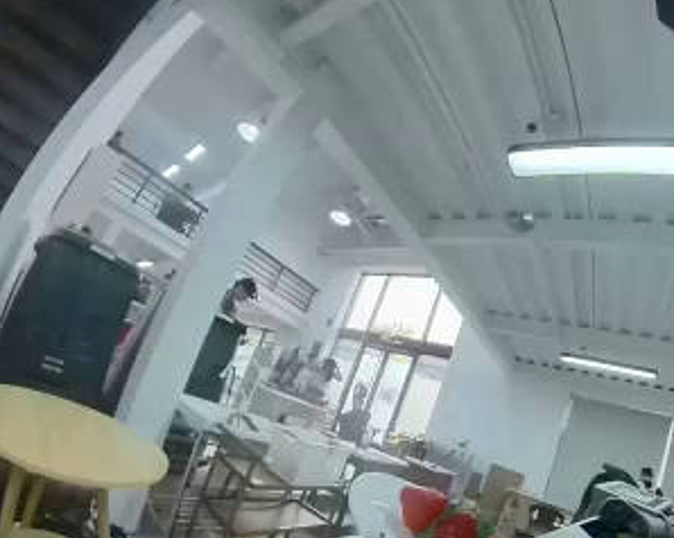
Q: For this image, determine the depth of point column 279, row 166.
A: 1.972 metres
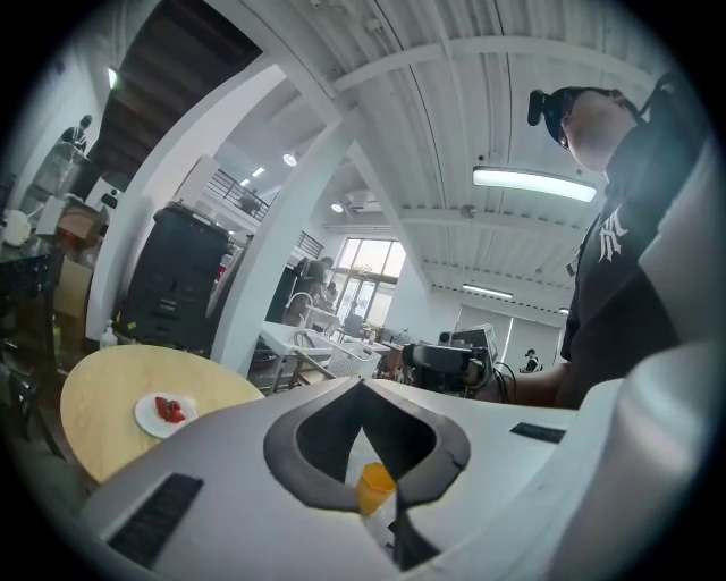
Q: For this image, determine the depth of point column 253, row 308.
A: 0.929 metres
